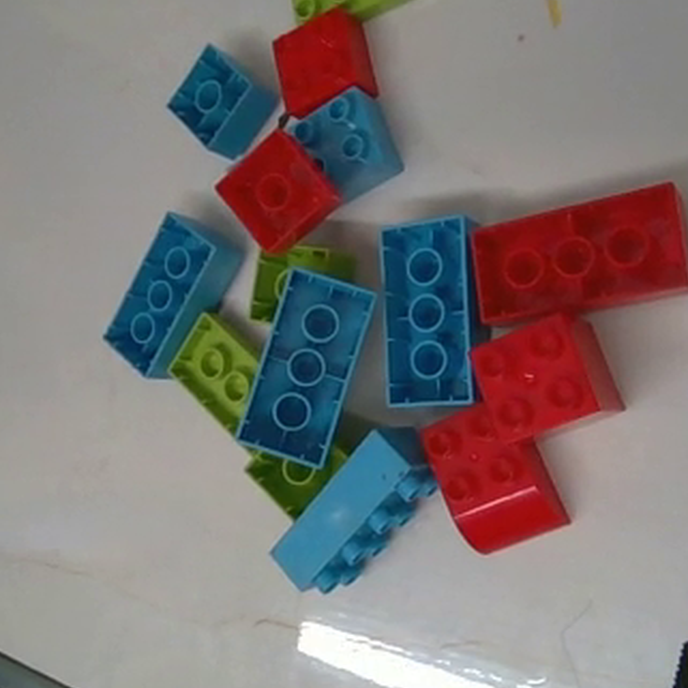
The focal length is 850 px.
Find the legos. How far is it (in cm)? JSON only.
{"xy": [326, 324], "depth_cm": 29.5}
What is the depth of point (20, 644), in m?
0.423
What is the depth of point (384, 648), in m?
0.317
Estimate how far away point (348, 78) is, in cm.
31.3
